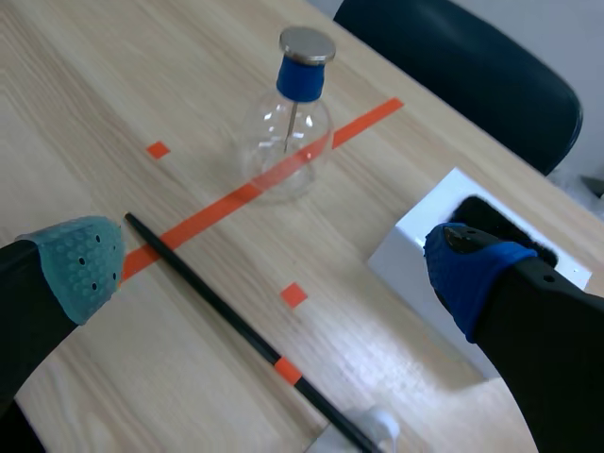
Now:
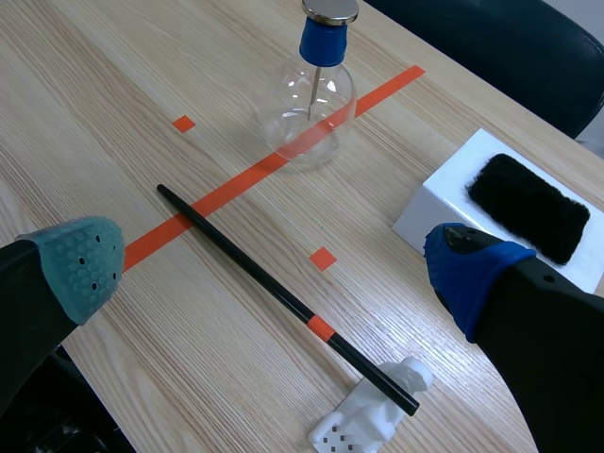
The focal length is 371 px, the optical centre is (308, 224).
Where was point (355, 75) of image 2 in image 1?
[333, 106]
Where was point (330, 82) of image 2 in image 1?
[307, 117]
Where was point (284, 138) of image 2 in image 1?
[260, 168]
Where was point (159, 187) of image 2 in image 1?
[128, 215]
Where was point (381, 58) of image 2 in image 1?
[362, 90]
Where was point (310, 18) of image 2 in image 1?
[286, 57]
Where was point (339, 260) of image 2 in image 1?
[310, 297]
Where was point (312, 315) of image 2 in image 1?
[280, 356]
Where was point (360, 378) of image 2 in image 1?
[326, 424]
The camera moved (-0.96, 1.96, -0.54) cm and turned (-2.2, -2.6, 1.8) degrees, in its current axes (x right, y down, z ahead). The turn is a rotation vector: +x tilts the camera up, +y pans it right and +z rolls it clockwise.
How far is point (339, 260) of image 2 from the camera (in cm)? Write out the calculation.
Same point in image 1: (310, 297)
Lens distortion: small
Corrected for the turn = (310, 297) rotated by (2.2, 2.6, -1.8) degrees = (329, 282)
Disparity in y = 282 - 260 = 22 px
Pixels from centre = 282 - 224 = 58 px
Depth = (focal length * move down - pixels from centre * move ahead) / disparity = (371 * 1.96 - 58 * (-0.54)) / 22 = (727.16 - (-31.32)) / 22 = 758.48 / 22 = 34.5 cm
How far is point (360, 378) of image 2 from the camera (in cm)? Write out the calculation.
Same point in image 1: (326, 424)
Lens distortion: small
Corrected for the turn = (326, 424) rotated by (2.2, 2.6, -1.8) degrees = (348, 406)
Disparity in y = 406 - 378 = 28 px
Pixels from centre = 406 - 224 = 182 px
Depth = (focal length * move down - pixels from centre * move ahead) / disparity = (371 * 1.96 - 182 * (-0.54)) / 28 = (727.16 - (-98.28)) / 28 = 825.44 / 28 = 29.5 cm
